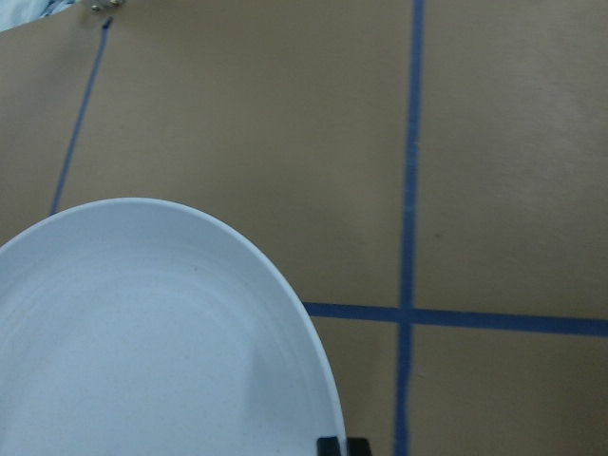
Q: Point (254, 141) is less than 0.2 m from camera, true? Answer yes or no.
A: No.
Q: Tell me the distance from the camera to point (183, 187). Measure in m.
A: Around 0.412 m.
Q: please estimate depth for point (440, 103)
Measure in m.
A: Roughly 0.338 m.
